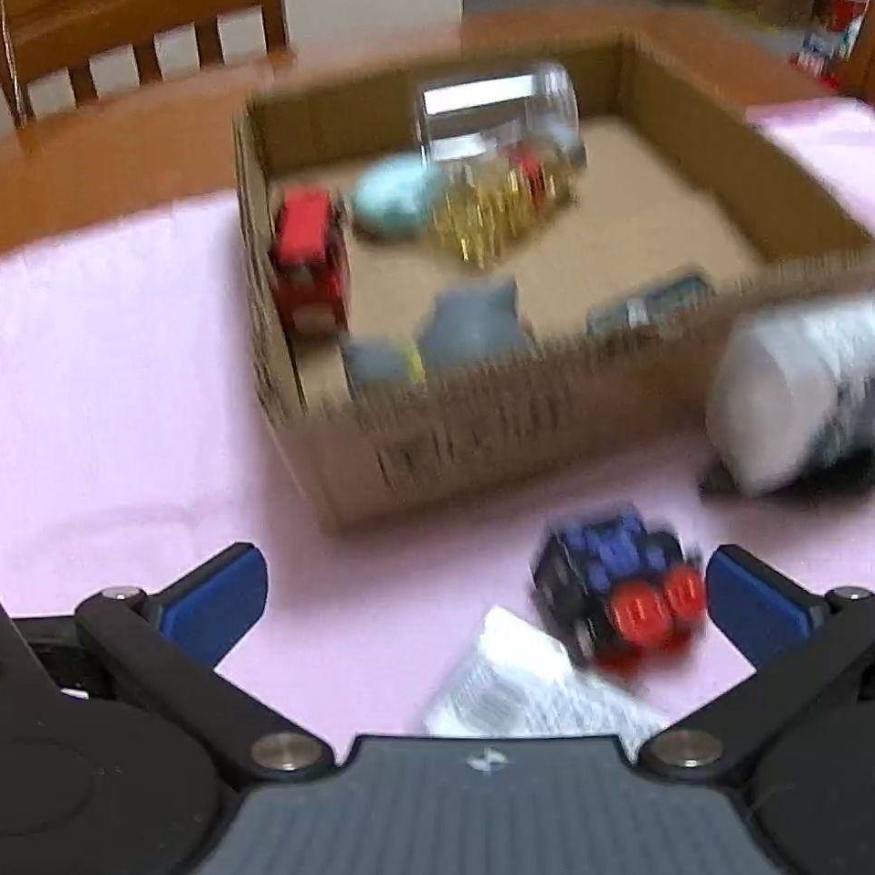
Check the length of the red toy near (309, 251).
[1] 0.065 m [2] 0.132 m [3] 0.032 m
[1] 0.065 m

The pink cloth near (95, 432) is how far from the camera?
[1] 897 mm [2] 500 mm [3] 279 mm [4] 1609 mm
[3] 279 mm

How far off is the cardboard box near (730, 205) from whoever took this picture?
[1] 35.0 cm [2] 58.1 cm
[1] 35.0 cm

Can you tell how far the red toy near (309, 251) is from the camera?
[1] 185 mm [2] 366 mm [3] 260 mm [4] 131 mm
[3] 260 mm

